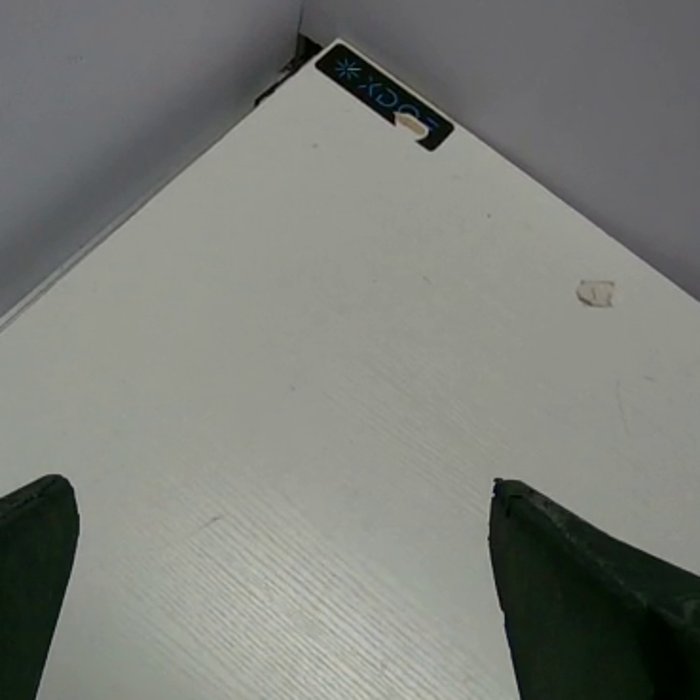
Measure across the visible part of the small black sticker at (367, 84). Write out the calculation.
Real size ≈ 11.1 cm
Endpoints: (325, 54), (444, 139)
Apparent size = sqrt((444 - 325)^2 + (139 - 54)^2) = 146 px
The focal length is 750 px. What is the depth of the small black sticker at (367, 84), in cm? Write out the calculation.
Distance from the camera = focal length * real size / apparent size = 750 * 11.1 / 146 = 57.0 cm
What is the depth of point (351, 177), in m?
0.518
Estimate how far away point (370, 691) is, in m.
0.398
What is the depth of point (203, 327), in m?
0.458
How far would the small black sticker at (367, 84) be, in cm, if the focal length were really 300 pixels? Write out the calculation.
Distance from the camera = focal length * real size / apparent size = 300 * 11.1 / 146 = 22.8 cm
